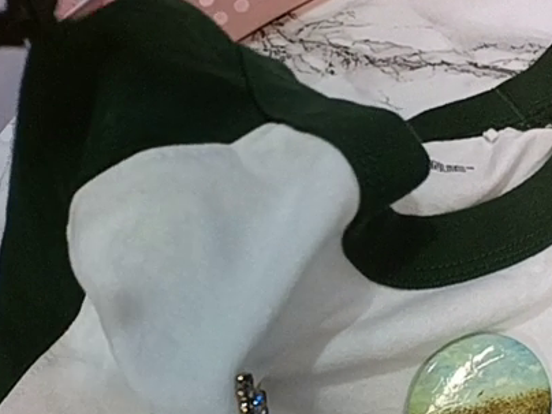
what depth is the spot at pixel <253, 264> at Estimated at 0.093 metres.
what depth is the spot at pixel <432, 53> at Estimated at 0.207 metres.
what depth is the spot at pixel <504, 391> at Estimated at 0.113 metres.
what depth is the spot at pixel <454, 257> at Estimated at 0.140 metres.
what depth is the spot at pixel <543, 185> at Estimated at 0.143 metres.
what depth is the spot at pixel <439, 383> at Estimated at 0.121 metres.
